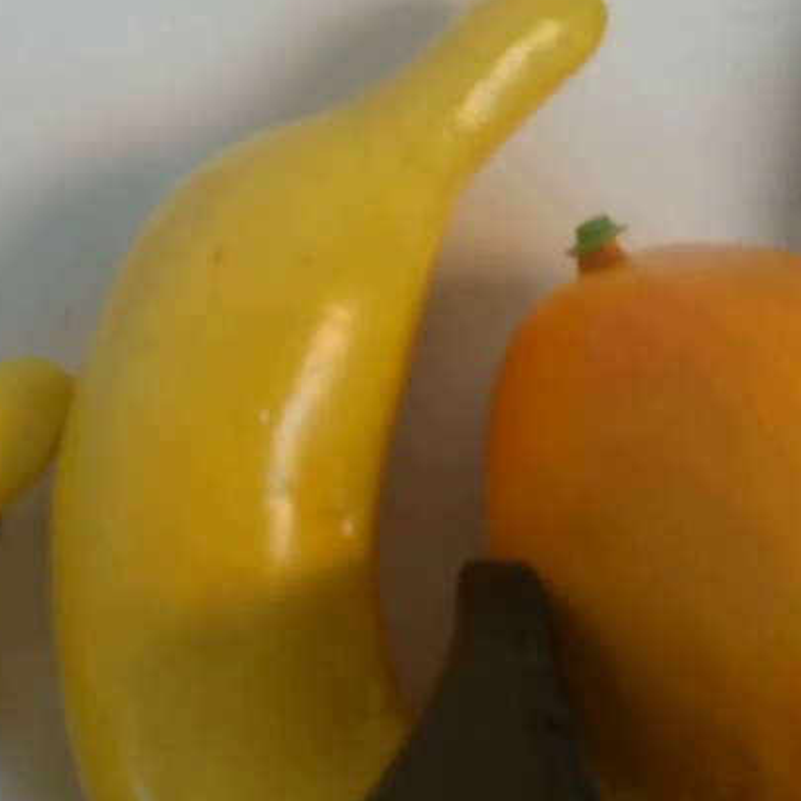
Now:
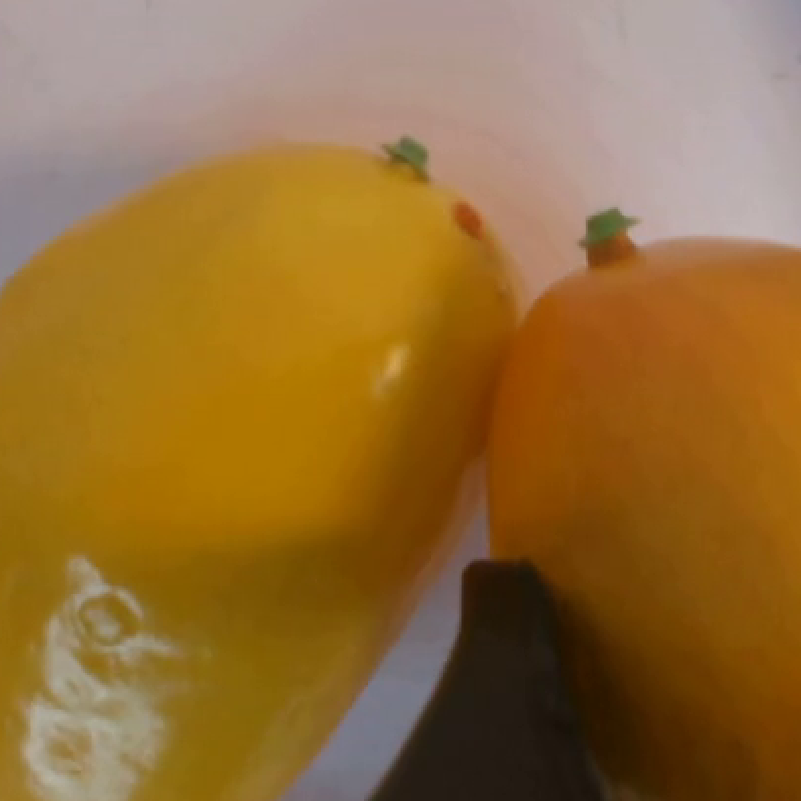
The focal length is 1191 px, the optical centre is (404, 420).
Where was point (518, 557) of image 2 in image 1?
on the gripper
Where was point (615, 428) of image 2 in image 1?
moved
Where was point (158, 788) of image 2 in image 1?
out of view
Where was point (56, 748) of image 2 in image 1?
out of view
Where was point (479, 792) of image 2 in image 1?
on the gripper
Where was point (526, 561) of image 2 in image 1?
on the gripper
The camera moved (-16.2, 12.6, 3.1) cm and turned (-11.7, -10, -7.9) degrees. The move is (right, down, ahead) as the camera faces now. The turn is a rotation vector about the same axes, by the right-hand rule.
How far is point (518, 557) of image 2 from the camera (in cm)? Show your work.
Same point in image 1: it moves with the camera, so can't triangulate
Estimated depth ≈ 11.6 cm
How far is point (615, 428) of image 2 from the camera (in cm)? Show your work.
Same point in image 1: it moved, so can't triangulate
Estimated depth ≈ 10.6 cm
